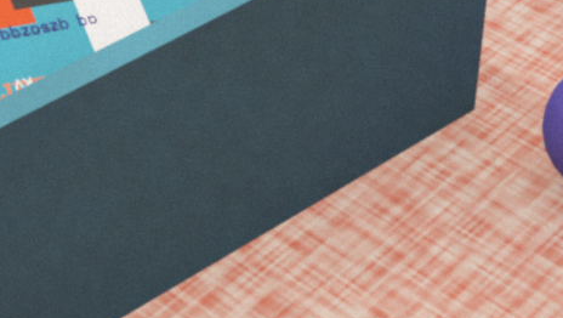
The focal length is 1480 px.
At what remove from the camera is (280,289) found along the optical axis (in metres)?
0.577

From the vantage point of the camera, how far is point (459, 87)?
63.4 centimetres

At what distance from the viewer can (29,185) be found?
0.492 meters

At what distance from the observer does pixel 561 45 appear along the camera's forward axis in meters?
0.683

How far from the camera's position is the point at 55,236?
0.515 metres

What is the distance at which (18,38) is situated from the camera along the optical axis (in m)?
0.544

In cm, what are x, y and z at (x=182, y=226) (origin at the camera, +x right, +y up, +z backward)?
(-3.8, -2.6, -56.0)

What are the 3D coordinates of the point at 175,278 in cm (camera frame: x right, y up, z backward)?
(-4.1, -4.7, -57.6)

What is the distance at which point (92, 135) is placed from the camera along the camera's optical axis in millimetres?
499

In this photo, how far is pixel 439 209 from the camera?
60.8 centimetres

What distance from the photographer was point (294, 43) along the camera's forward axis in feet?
1.784
